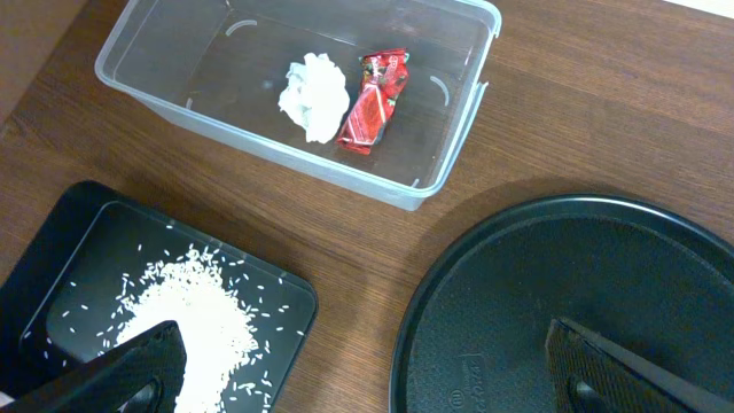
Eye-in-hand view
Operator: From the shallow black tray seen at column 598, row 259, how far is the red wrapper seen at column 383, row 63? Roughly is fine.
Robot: 29 cm
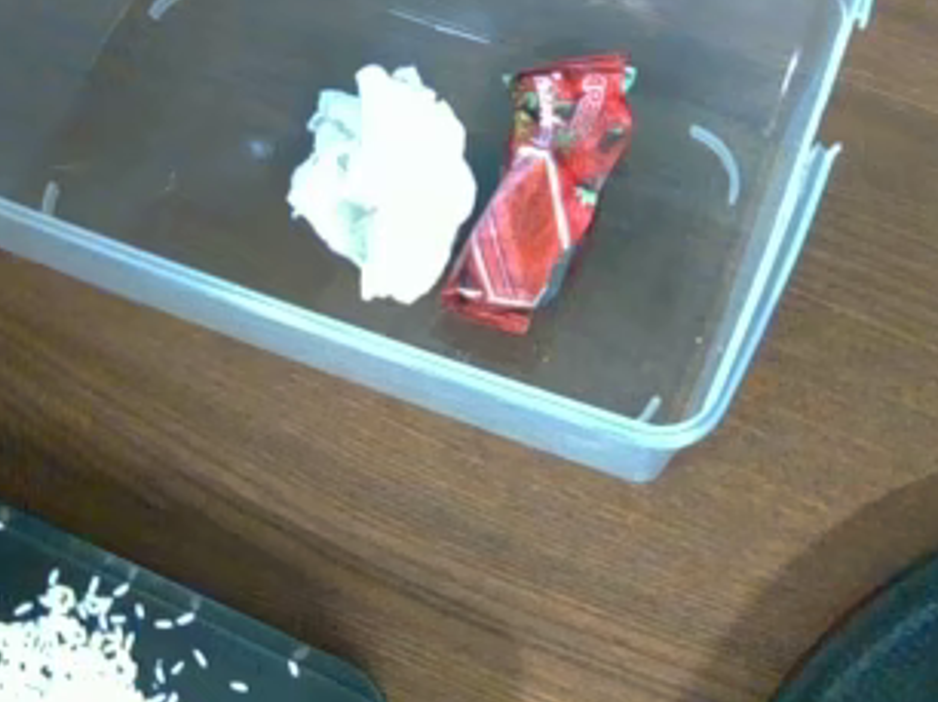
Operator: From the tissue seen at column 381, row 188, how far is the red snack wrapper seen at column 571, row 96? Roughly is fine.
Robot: 9 cm
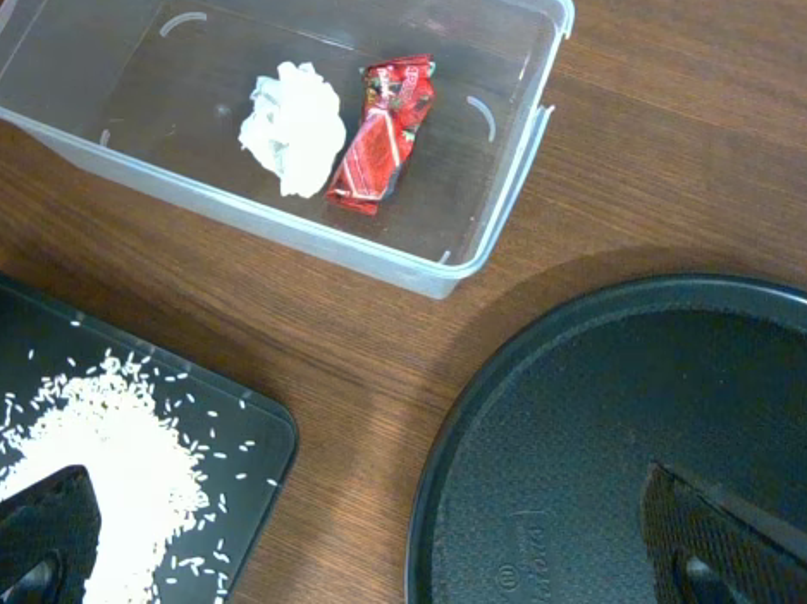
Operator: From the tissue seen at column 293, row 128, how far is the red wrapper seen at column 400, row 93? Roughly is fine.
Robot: 8 cm
